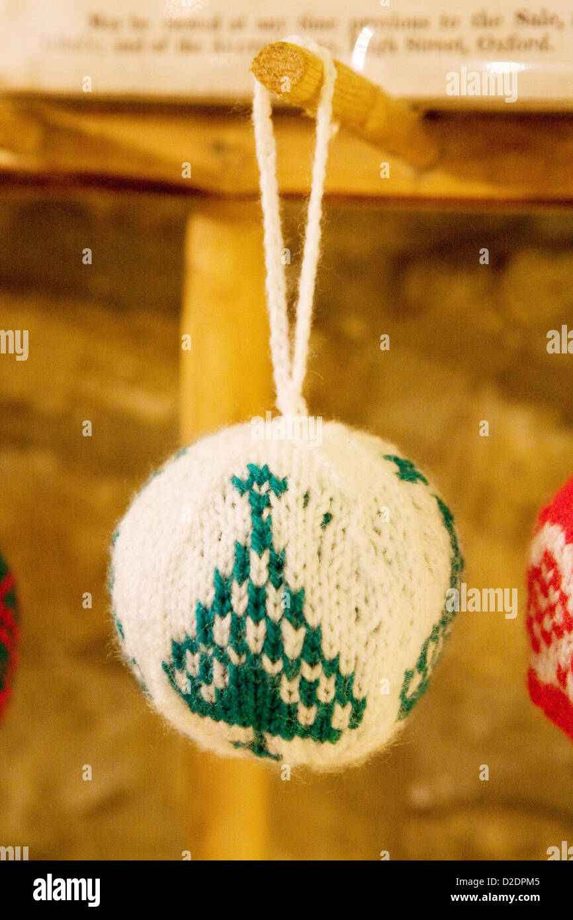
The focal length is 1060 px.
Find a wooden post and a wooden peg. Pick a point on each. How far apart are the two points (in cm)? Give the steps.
Wooden post: at (208, 408), depth ~ 30.5 cm
Wooden peg: at (347, 102), depth ~ 22.6 cm
Offset in the image plane ~ 7.1 cm
Depth offset = 30.5 - 22.6 = 7.9 cm
Distance = sqrt(offset in the image plane**2 + depth offset**2) = sqrt(7.1**2 + 7.9**2) = 10.6 cm
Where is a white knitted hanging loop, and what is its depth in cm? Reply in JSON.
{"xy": [272, 235], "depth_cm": 22.9}
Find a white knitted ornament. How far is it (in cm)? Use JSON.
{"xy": [288, 559], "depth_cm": 21.4}
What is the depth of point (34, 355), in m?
0.402
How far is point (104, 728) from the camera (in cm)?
41.7
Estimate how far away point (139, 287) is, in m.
0.396
